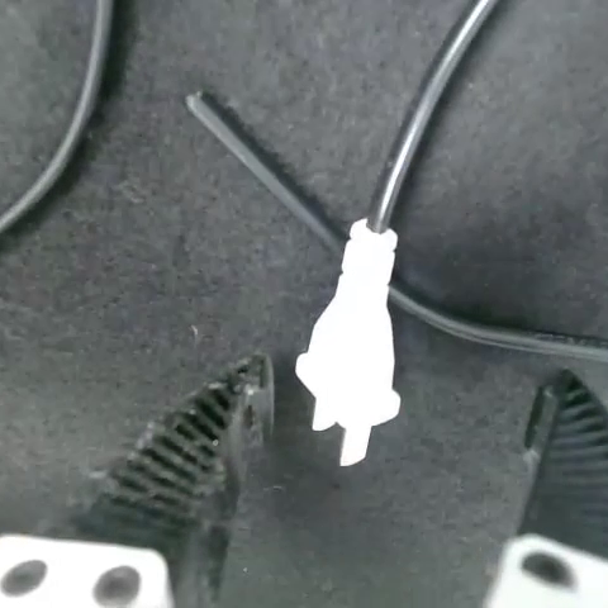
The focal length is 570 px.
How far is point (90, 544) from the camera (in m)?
0.080
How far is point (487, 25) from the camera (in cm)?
9.8
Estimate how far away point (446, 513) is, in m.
0.161
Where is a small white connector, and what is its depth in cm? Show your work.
Position in the image: (346, 367)
Endpoints: (309, 343), (391, 342)
Size in the image = sqrt((391 - 309)^2 + (343 - 342)^2) = 82 px
Actual size ≈ 1.9 cm
Depth = focal length * actual size / size in the image = 570 * 1.9 / 82 = 13.2 cm
